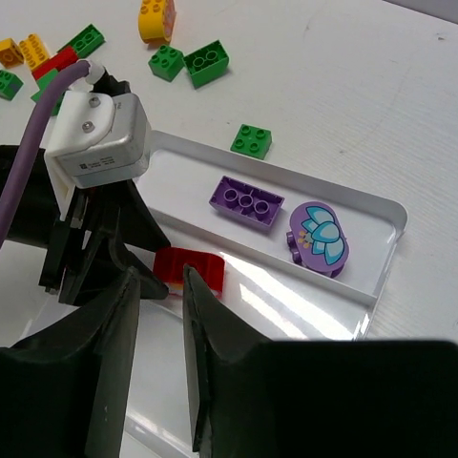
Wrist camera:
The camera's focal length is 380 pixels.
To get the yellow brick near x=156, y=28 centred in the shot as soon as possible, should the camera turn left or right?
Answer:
left
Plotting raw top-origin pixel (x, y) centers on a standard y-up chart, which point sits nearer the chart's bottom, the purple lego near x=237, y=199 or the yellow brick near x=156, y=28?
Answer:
the yellow brick
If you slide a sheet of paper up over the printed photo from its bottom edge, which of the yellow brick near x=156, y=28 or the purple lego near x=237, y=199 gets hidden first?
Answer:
the purple lego
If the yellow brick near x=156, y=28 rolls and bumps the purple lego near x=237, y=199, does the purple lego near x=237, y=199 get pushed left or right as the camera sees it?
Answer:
right
